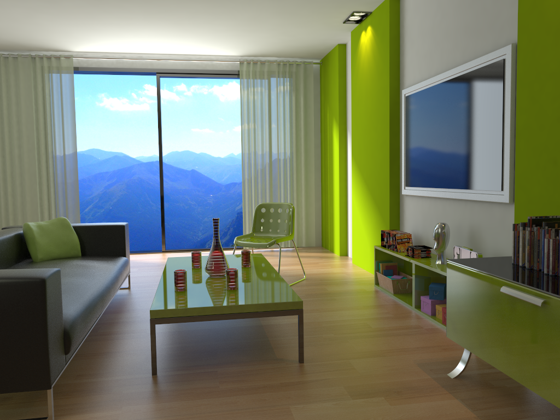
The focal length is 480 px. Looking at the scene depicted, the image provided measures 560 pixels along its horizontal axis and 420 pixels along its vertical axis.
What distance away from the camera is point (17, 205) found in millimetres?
6151

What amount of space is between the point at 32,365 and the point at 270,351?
129 centimetres

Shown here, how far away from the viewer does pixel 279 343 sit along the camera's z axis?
9.75 feet

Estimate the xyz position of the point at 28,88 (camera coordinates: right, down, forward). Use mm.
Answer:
(-3157, -1529, 6093)

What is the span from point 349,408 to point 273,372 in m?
0.53

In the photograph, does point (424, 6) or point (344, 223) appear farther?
point (344, 223)

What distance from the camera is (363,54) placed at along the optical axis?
16.7 ft

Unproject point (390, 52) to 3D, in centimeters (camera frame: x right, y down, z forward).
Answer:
(101, -143, 442)

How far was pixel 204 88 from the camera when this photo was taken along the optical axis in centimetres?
1263

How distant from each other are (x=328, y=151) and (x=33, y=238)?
386 cm

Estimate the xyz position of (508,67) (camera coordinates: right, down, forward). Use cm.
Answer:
(135, -84, 287)

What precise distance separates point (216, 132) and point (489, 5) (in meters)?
10.1

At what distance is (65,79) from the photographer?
6158mm

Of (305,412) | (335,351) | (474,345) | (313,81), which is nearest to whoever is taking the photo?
(305,412)

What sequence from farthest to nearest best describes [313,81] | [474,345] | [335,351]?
[313,81] > [335,351] > [474,345]

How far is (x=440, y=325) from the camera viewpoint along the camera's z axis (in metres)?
3.25

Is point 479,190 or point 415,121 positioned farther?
point 415,121

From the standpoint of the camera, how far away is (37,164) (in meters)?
6.19

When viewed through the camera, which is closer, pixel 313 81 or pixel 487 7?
pixel 487 7

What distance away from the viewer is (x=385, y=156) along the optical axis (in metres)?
4.59

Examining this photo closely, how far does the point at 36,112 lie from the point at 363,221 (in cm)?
433

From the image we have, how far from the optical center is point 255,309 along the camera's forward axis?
2.59 meters

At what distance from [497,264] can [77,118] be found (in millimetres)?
11425
